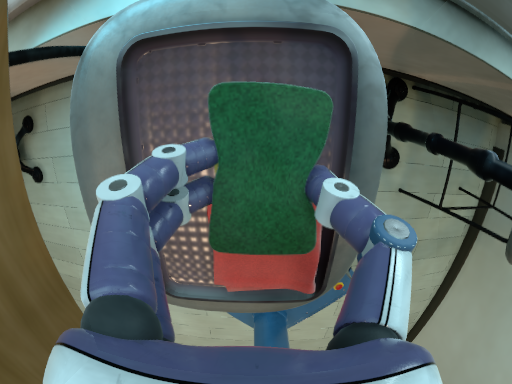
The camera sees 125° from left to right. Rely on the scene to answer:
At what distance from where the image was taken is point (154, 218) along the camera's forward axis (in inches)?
3.75

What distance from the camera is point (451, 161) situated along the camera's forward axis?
681 millimetres

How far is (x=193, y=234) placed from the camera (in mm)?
317

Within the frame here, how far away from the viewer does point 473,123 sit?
34.86 inches

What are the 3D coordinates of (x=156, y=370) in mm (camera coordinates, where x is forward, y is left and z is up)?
(25, 15, -27)

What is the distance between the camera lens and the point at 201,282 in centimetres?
35.5

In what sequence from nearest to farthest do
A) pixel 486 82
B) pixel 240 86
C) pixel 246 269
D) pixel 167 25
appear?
pixel 240 86, pixel 167 25, pixel 246 269, pixel 486 82

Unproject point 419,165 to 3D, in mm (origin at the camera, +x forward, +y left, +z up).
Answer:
(998, -844, 137)

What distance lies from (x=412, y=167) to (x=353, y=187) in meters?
1.177

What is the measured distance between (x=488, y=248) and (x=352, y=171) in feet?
5.249

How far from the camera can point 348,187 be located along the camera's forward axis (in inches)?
4.10

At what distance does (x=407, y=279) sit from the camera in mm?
59

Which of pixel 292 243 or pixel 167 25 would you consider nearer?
pixel 292 243

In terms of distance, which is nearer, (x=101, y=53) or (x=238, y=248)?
(x=238, y=248)

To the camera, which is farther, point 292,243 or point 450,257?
point 450,257

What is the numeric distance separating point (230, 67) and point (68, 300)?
34.4 cm

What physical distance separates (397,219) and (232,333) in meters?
1.782

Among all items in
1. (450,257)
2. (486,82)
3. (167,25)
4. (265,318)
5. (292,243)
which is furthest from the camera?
(450,257)

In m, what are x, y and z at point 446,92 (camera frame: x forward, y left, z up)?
(0.838, -0.974, 0.509)

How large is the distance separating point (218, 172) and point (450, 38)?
0.536m

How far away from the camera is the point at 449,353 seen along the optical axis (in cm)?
104.6

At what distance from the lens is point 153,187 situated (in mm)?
82

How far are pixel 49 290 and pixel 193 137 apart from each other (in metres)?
0.259
